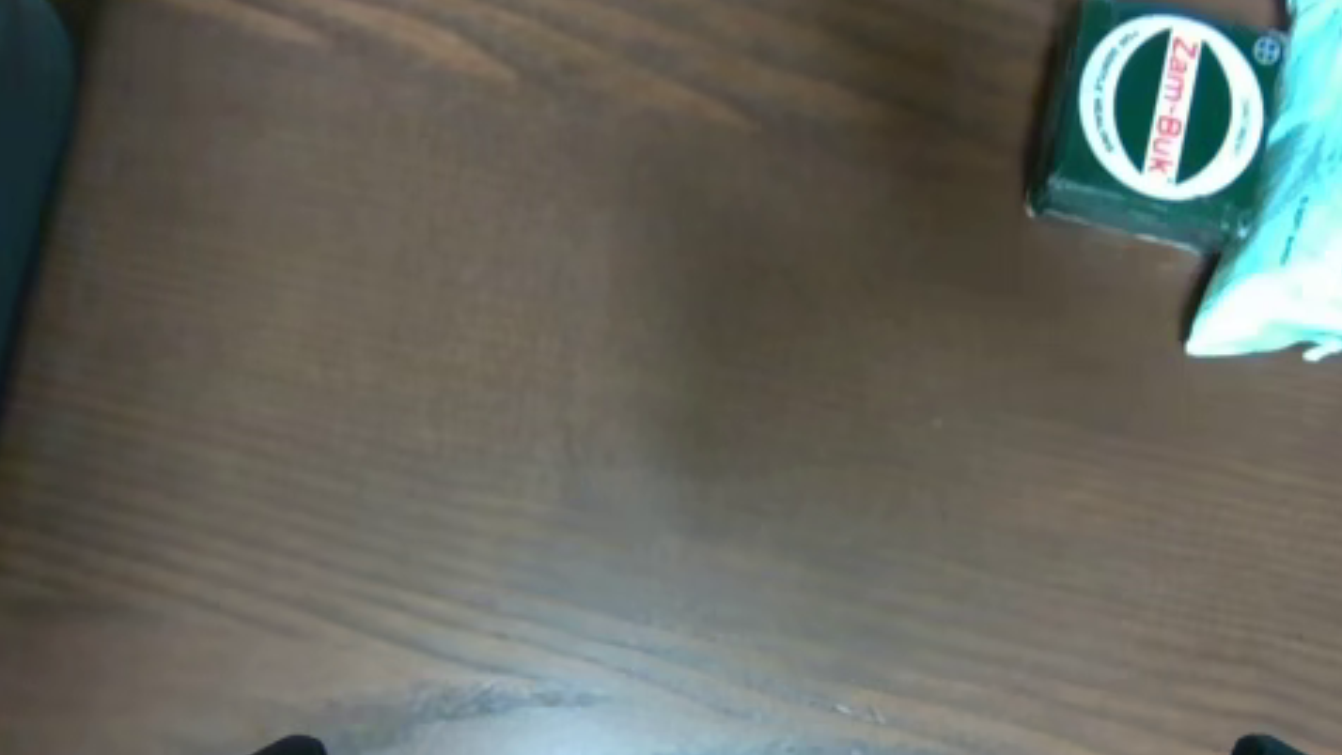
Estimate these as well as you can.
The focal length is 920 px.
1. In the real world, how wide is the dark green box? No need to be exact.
63mm.
